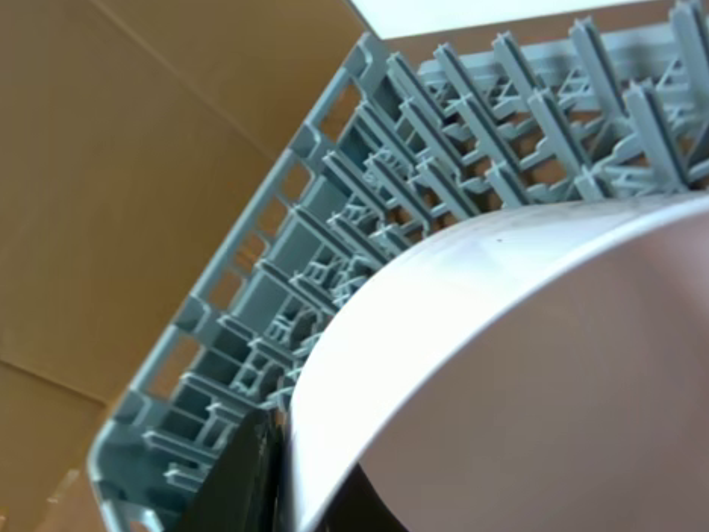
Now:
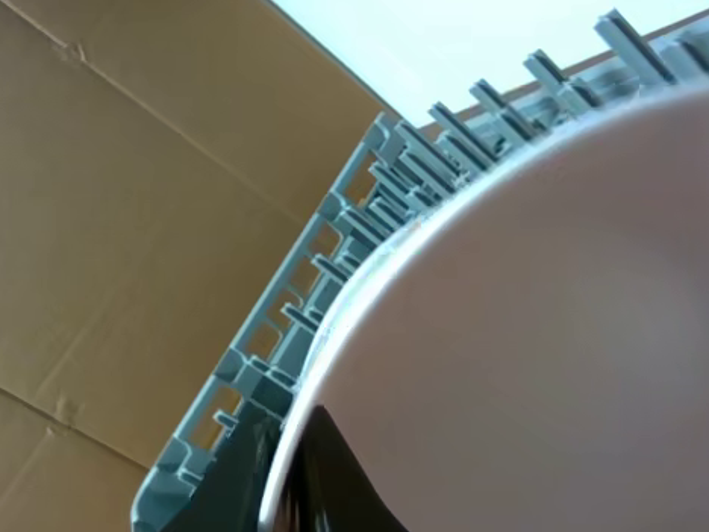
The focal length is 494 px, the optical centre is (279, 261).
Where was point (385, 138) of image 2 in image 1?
[367, 64]
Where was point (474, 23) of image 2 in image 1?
out of view
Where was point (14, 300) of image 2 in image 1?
out of view
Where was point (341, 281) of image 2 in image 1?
[315, 230]
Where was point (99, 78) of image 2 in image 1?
out of view
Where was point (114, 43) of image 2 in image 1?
out of view
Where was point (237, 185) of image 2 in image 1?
[185, 92]
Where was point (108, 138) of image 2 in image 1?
[25, 19]
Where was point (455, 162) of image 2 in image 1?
[442, 106]
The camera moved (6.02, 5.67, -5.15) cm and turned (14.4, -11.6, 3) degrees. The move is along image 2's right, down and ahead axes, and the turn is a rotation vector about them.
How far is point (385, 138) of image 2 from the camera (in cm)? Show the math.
Match in image 1: (367, 64)
Lens distortion: small
With the camera's turn undone = (367, 64) rotated by (-14.4, 11.6, -3) degrees = (459, 184)
Parallax in x = 459 - 385 = 74 px
Pixels from centre = 459 - 279 = 180 px
Depth = (focal length × move right - pixels from centre × move ahead) / parallax = (494 × 6.02 - 180 × (-5.15)) / 74 = (2973.88 - (-927)) / 74 = 3900.88 / 74 = 52.7 cm
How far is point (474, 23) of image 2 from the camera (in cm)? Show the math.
Match in image 1: out of view, so can't triangulate
Depth by eye ≈ 49.0 cm
